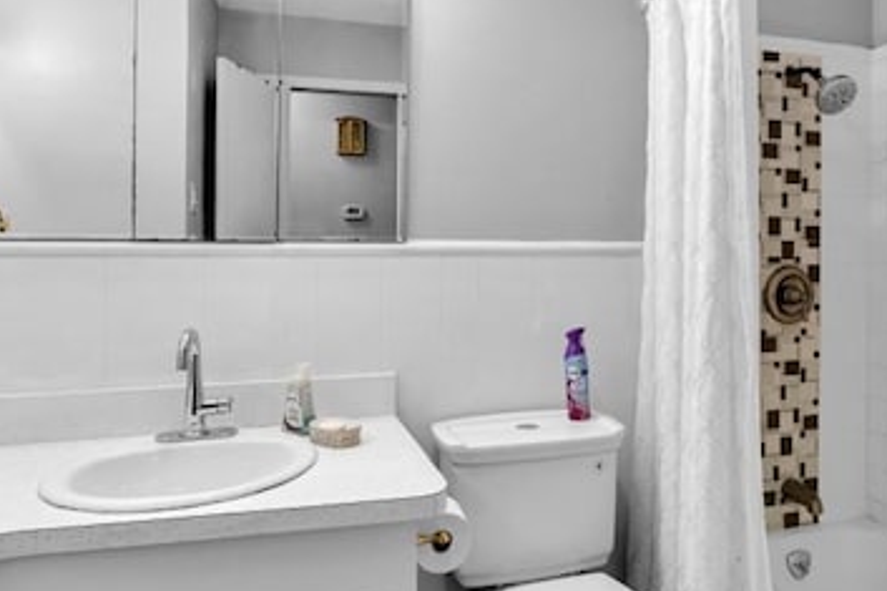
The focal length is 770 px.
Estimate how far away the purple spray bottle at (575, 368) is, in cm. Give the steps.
Opposite edges: (573, 327), (579, 421)
Physical size ≈ 23.8 cm
Apparent size = √((579 − 573)² + (421 − 327)²) = 94 px
Depth = focal length × physical size / apparent size = 770 × 23.8 / 94 = 195.0 cm
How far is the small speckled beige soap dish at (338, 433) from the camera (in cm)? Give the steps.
Opposite edges: (309, 432), (362, 434)
Physical size ≈ 11.1 cm
Apparent size = √((362 − 309)² + (434 − 432)²) = 53 px
Depth = focal length × physical size / apparent size = 770 × 11.1 / 53 = 161.3 cm
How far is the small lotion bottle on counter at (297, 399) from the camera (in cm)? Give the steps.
Opposite edges: (306, 364), (297, 434)
Physical size ≈ 15.7 cm
Apparent size = √((306 − 297)² + (434 − 364)²) = 71 px
Depth = focal length × physical size / apparent size = 770 × 15.7 / 71 = 170.3 cm
